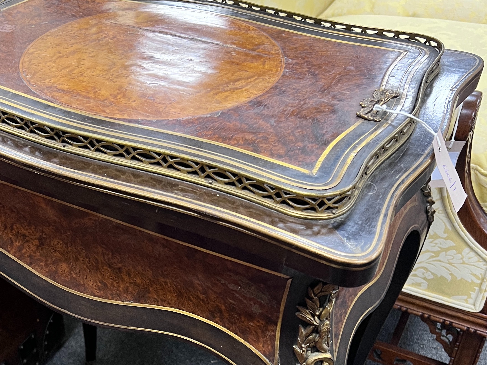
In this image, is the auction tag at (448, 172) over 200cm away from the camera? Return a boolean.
false
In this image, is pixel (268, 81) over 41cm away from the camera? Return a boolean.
true
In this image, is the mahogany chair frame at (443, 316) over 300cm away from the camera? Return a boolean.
false
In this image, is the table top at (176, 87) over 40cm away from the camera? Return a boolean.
true
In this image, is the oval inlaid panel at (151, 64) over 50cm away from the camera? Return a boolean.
true
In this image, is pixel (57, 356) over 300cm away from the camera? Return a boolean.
false
